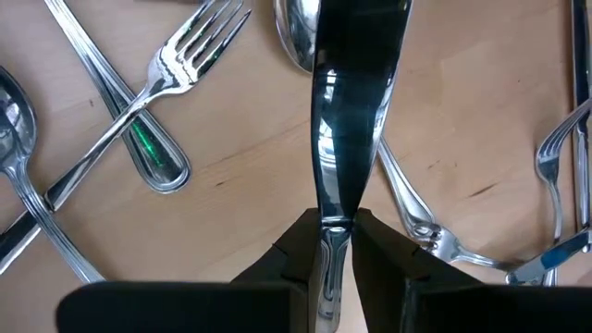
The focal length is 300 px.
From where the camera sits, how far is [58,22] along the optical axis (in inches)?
4.67

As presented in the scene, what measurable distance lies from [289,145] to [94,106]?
0.297 feet

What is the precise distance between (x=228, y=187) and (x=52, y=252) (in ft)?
0.26

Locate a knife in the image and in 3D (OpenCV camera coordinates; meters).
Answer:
(352, 102), at (0.015, -0.019, 0.083)

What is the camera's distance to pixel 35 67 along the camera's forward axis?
119 millimetres

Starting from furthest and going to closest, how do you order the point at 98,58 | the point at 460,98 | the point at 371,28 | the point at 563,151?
the point at 563,151
the point at 460,98
the point at 98,58
the point at 371,28

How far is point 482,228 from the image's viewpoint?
22.2cm

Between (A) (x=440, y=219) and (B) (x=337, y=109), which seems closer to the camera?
(B) (x=337, y=109)

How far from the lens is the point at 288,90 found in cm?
15.7

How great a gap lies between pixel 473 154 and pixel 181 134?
19.0cm

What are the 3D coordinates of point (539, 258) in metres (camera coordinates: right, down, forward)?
(0.198, 0.073, 0.243)

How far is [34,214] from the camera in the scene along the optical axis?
0.401 ft

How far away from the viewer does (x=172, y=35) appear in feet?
0.44

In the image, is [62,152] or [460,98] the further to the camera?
[460,98]

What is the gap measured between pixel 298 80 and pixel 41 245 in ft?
0.46

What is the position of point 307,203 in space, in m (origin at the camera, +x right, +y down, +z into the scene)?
(0.005, 0.019, 0.170)

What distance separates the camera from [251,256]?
16.2cm

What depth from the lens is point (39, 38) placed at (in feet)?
0.39
